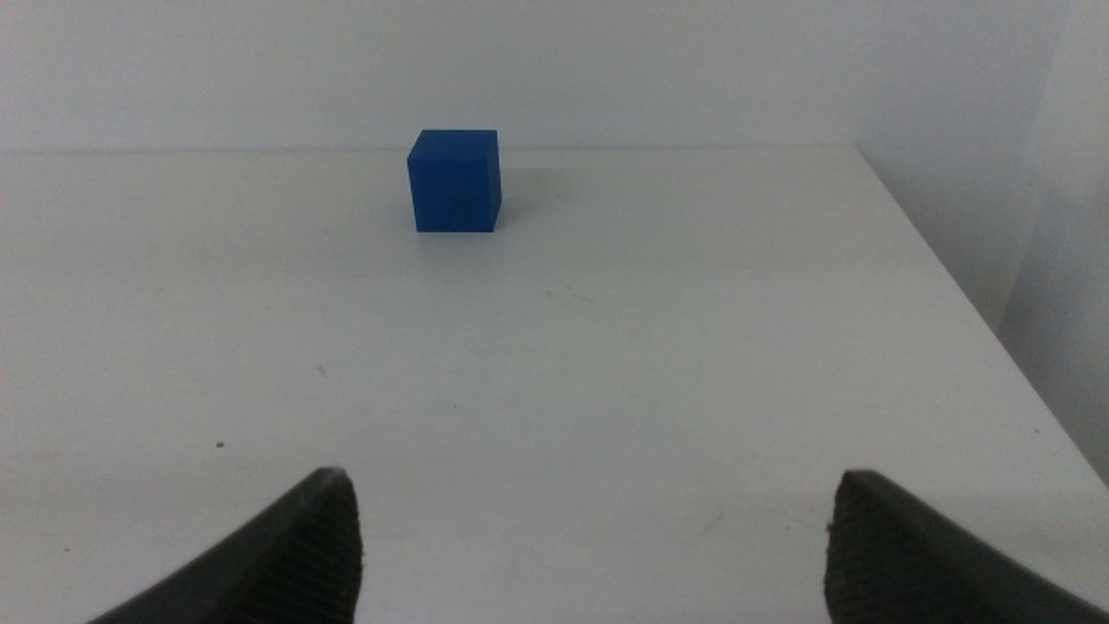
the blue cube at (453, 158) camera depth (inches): 19.2
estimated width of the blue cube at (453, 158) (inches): 2.2
